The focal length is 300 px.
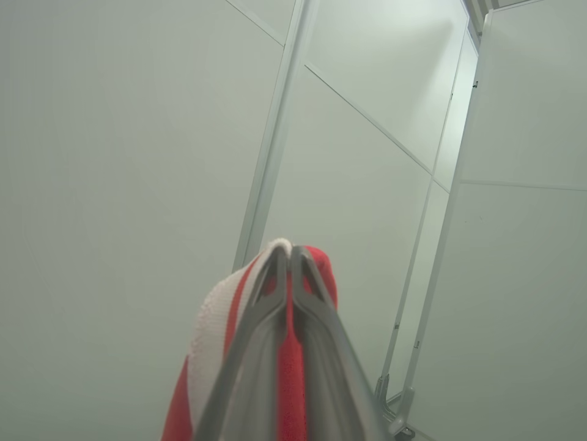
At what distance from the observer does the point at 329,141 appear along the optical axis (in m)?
0.91

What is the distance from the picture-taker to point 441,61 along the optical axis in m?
1.35

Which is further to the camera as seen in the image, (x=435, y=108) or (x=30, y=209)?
(x=435, y=108)

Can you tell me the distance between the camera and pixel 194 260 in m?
0.66

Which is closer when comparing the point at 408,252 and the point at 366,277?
the point at 366,277

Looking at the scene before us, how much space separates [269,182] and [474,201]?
93.0 centimetres

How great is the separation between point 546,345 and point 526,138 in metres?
0.78

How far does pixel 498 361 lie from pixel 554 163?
0.75 metres

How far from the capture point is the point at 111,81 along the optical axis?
48.9 centimetres

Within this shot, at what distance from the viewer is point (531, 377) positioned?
3.136 ft

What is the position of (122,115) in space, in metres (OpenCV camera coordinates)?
(-0.290, -0.178, 0.509)

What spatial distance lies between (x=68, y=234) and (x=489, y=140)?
146.8 centimetres

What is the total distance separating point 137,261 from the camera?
56.8 centimetres

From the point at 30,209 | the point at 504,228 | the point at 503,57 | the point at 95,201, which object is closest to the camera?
the point at 30,209

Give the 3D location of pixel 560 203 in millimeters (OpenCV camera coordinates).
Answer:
(949, -61, 1035)

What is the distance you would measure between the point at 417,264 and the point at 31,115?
138.8cm

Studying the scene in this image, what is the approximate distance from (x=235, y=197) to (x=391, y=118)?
0.72 meters

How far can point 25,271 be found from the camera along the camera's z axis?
1.449 ft

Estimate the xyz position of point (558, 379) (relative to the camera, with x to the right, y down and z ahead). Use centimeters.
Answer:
(86.2, 51.5, 90.8)

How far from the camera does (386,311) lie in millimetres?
1361

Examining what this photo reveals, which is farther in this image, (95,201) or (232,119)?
(232,119)

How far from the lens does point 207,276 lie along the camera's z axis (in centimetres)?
68.7

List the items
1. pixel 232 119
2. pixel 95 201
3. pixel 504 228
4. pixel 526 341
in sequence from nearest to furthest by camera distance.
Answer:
1. pixel 95 201
2. pixel 232 119
3. pixel 526 341
4. pixel 504 228
